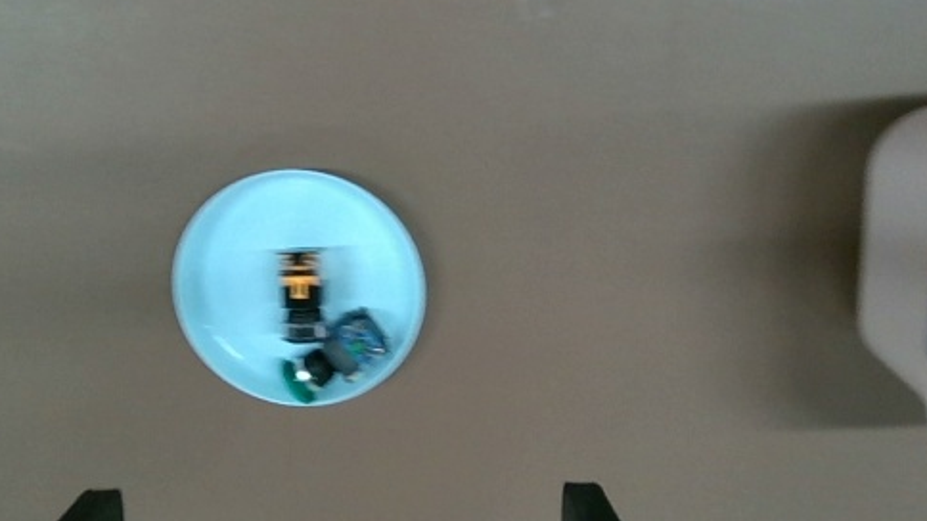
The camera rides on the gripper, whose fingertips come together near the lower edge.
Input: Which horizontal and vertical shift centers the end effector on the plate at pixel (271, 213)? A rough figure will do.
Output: left by 8 cm / up by 3 cm
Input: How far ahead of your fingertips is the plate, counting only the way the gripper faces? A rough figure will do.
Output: 39 cm
